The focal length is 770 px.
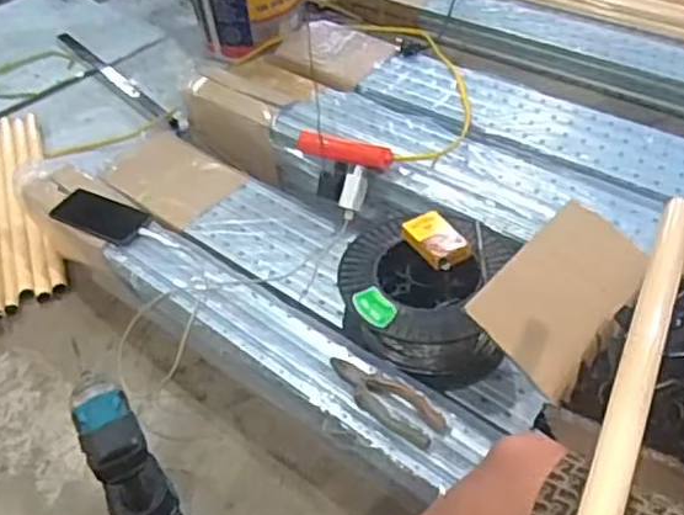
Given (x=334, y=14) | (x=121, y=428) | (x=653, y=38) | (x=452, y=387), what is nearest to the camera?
(x=121, y=428)

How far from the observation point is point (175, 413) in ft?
3.73

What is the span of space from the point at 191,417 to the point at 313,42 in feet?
2.83

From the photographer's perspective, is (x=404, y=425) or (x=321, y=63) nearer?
(x=404, y=425)

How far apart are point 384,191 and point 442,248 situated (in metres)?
0.25

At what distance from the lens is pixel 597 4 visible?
164.1 centimetres

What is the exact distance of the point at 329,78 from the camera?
5.231 ft

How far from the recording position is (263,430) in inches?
43.09

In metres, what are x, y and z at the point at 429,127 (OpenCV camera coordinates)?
(0.167, -0.247, 1.453)

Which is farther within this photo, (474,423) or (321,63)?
(321,63)

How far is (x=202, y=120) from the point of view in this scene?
1.51 m

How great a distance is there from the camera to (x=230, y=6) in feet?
5.55

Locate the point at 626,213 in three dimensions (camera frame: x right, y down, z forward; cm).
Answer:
(45.8, -7.1, 124.4)

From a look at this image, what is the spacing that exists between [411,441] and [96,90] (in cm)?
123.0

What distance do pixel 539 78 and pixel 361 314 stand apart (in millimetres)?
866

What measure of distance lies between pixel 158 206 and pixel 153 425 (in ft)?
1.29

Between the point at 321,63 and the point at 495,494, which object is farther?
the point at 321,63

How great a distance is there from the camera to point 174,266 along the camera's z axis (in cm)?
112.2

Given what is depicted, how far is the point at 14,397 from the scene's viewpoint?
3.853ft

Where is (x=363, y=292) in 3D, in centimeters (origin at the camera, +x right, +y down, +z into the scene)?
(2.8, 4.5, 101.5)

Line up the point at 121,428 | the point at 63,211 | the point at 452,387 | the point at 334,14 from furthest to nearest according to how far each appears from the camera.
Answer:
the point at 334,14
the point at 63,211
the point at 452,387
the point at 121,428

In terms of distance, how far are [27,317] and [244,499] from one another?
0.52 meters

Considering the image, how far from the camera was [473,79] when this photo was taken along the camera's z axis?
1555mm
